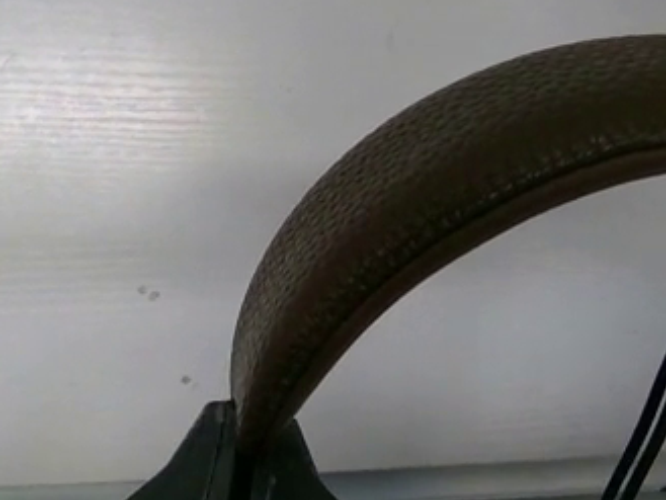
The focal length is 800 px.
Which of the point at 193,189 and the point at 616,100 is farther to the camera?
the point at 193,189

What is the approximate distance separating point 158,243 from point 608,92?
0.246m

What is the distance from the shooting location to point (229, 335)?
1.098ft

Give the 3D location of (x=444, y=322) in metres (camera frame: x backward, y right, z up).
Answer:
(-0.351, 0.048, -0.032)

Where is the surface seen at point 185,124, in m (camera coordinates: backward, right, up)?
(-0.323, -0.060, 0.050)

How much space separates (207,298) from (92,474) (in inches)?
3.63

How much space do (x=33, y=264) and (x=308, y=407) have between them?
13.1 centimetres

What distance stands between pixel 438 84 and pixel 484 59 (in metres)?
0.022

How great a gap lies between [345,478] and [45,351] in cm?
14.3

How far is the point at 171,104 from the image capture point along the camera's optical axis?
32.1cm

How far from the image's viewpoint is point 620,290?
1.193 ft

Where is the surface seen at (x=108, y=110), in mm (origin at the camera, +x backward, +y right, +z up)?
(-317, -89, 55)

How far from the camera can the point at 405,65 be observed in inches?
13.24

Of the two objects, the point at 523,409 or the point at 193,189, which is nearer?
the point at 193,189

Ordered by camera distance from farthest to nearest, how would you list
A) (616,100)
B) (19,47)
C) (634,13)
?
1. (634,13)
2. (19,47)
3. (616,100)

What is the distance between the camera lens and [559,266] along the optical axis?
35.7cm

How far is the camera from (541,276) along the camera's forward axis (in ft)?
1.169

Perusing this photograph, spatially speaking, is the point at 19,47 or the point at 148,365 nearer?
the point at 19,47

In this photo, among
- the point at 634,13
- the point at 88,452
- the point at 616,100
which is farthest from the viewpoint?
the point at 634,13

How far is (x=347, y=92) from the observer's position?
33.3cm

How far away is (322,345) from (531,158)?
0.036 metres

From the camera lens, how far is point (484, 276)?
1.154 feet

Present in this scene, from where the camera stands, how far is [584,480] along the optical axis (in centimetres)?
37.4
